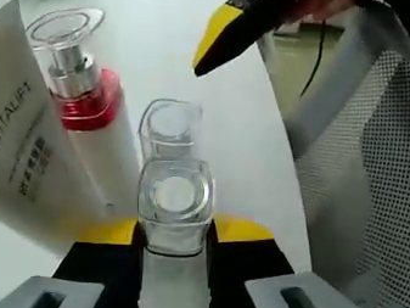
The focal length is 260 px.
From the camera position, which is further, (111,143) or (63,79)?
(111,143)

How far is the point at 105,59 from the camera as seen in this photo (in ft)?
1.188

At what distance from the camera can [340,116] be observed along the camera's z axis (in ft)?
0.779

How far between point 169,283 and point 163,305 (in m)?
0.019

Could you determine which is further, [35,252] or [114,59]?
[114,59]

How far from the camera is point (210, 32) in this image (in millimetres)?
142

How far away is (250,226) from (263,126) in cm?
19.9

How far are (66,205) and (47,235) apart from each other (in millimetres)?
16

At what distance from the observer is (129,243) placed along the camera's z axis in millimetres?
92

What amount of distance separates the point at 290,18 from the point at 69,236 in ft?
0.642

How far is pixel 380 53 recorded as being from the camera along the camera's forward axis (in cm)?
18.6

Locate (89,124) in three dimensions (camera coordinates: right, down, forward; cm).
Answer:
(-5.2, -1.2, 10.9)

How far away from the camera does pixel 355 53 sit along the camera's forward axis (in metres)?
0.211

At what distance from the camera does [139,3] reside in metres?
0.532

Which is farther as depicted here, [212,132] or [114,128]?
[212,132]

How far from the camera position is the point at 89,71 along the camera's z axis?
0.330 feet

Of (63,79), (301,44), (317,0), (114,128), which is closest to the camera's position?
(63,79)

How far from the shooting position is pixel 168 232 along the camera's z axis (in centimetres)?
9.0

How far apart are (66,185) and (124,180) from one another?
2.45 inches

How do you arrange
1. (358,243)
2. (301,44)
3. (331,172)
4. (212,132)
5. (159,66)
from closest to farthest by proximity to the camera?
(358,243)
(331,172)
(212,132)
(159,66)
(301,44)

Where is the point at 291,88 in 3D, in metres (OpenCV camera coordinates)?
(0.599, -0.419, 1.651)

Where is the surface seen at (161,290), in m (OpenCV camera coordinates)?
(-0.028, 0.105, 0.176)

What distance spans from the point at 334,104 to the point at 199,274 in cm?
20.4
